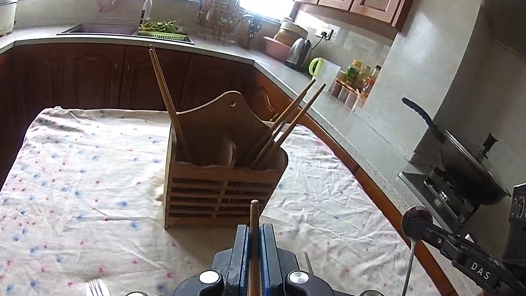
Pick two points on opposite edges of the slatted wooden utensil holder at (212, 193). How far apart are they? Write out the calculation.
Physical size: about 18.6 cm
Edge pixels: (222, 94), (227, 226)
Size in pixels = sqrt((227 - 222)^2 + (226 - 94)^2) = 132 px
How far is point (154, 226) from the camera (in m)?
0.31
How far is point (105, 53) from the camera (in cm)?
95.6
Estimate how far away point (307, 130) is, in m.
0.75
